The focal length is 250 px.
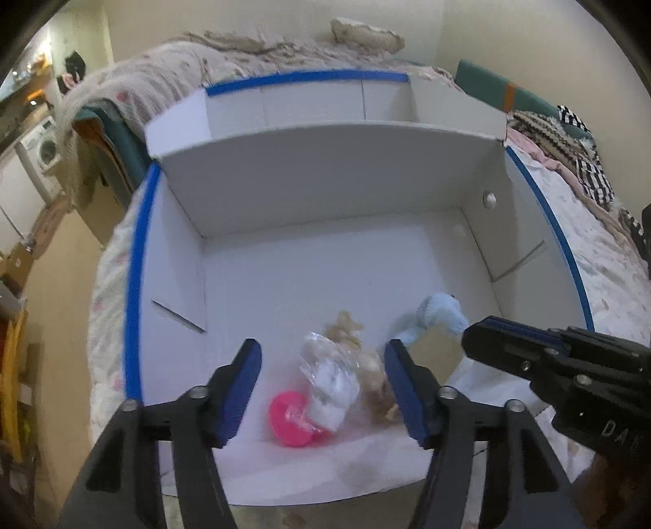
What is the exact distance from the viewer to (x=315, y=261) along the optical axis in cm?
25.7

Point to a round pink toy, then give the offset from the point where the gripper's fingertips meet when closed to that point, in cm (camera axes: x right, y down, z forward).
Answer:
(291, 419), offset (-2.3, 7.1, 3.4)

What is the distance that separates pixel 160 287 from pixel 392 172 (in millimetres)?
223

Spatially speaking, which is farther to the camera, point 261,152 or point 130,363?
point 261,152

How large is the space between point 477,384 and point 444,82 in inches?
42.37

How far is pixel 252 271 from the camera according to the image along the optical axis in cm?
25.1

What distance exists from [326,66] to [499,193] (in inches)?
45.94

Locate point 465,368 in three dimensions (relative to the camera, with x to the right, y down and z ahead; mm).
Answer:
(125, 80, 184)

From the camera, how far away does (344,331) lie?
21.4 cm

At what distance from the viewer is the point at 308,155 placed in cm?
19.0

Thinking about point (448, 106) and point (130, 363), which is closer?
point (130, 363)

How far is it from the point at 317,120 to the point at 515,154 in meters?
0.29

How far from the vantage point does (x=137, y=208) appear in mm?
298

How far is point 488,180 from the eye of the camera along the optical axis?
22.8 centimetres

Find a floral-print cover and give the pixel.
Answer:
(610, 260)

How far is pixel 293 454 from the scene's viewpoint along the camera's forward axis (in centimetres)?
14.5

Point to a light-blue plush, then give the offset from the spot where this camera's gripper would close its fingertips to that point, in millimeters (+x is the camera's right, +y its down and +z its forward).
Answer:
(440, 318), offset (93, -2, 51)

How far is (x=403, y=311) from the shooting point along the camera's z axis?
9.34 inches

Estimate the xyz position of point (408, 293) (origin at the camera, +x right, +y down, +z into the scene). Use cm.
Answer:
(8.7, 1.7, 24.5)

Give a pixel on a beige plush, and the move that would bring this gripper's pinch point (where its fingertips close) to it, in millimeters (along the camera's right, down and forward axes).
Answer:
[346,330], offset (21, 13, 89)

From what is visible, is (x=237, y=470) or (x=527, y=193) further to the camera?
(x=527, y=193)
